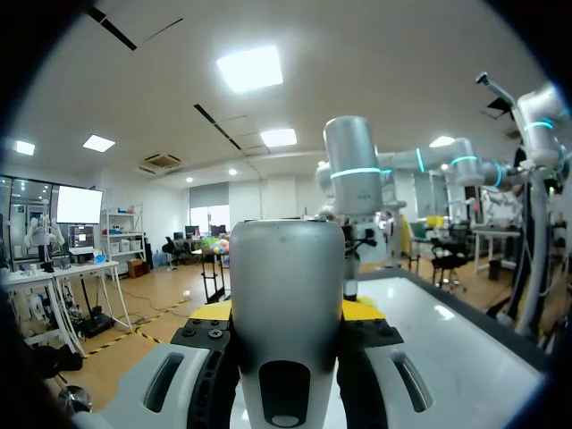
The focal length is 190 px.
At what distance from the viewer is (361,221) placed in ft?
1.09

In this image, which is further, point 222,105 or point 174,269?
point 174,269

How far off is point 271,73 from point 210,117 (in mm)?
1212

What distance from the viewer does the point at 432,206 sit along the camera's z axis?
4.01 m

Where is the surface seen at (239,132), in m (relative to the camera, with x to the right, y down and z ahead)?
(-0.883, -1.517, 2.918)

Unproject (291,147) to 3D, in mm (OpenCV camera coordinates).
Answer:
(26, -1579, 3824)

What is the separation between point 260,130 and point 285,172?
215.7 cm

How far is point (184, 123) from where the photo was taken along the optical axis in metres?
2.25

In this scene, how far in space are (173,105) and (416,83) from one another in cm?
307.8

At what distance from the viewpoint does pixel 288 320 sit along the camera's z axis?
68 millimetres

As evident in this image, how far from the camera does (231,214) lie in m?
5.14

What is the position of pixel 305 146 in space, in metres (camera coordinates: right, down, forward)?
(0.308, -1.580, 3.768)

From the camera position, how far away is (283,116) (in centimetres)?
257.2

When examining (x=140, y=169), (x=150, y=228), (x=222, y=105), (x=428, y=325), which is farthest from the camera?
(x=150, y=228)

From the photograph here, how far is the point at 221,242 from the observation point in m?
2.22

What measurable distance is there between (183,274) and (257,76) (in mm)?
4010

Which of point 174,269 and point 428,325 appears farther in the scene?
point 174,269

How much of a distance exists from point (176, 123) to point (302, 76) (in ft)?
6.27

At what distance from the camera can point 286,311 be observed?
0.07m

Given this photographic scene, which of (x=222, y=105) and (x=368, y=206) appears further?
(x=222, y=105)

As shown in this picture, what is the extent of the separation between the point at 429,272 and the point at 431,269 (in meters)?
0.18

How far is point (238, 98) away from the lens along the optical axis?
1979mm

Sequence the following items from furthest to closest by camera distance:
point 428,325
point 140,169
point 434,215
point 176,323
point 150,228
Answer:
point 150,228, point 434,215, point 140,169, point 176,323, point 428,325
